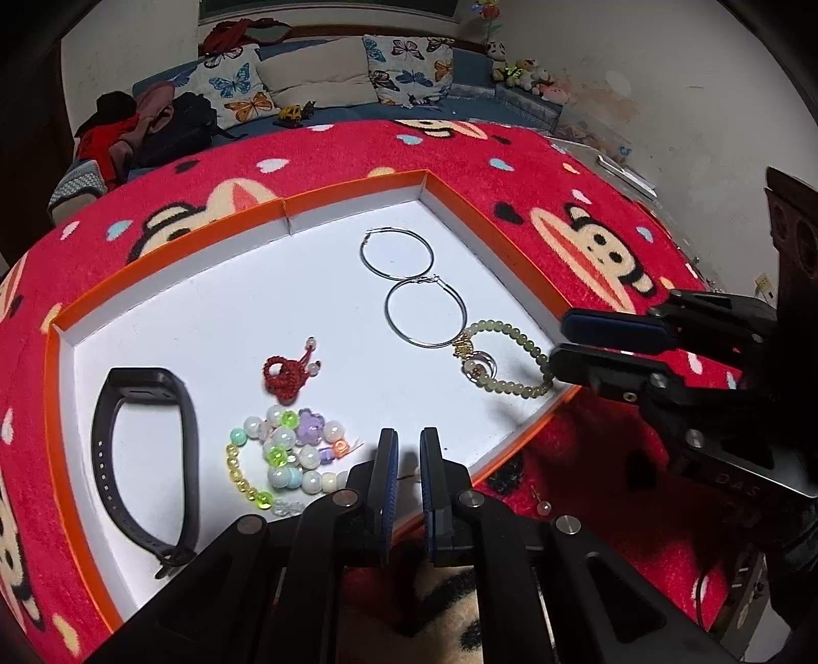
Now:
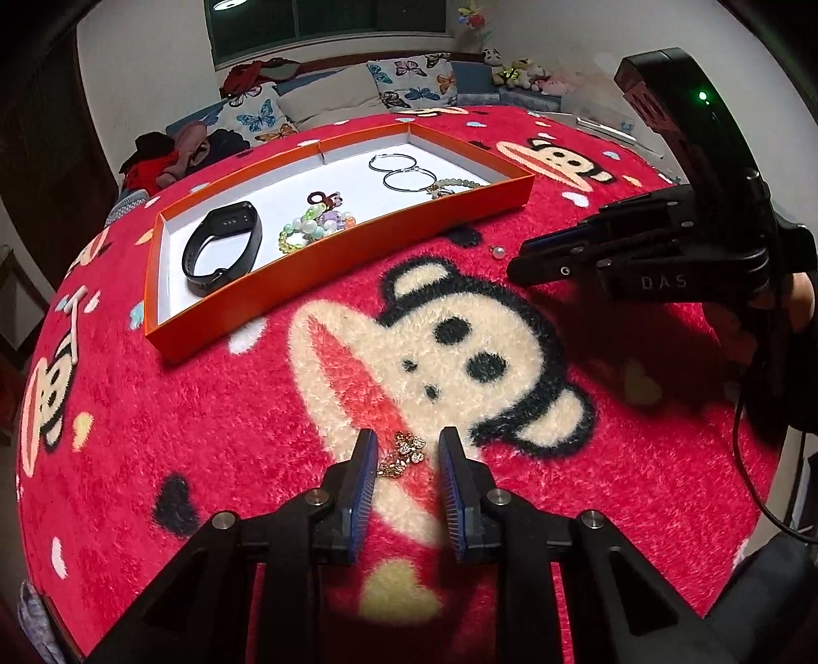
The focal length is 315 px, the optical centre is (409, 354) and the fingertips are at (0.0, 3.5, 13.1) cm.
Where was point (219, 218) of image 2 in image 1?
[125, 389]
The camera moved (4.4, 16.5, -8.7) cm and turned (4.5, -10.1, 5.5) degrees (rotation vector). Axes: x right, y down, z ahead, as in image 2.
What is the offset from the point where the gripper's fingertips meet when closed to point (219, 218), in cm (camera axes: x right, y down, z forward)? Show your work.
Same point in image 1: (125, 389)
Lens distortion: too large to triangulate
Depth ~ 22.9 cm
Right of the camera ~ -17.3 cm
Down from the camera ~ -12.3 cm
Offset = (right, down, depth) - fingertips = (-17.3, -12.3, 22.9) - (0.0, 3.5, 13.1) = (-17.3, -15.8, 9.8) cm
Between the fingers? no
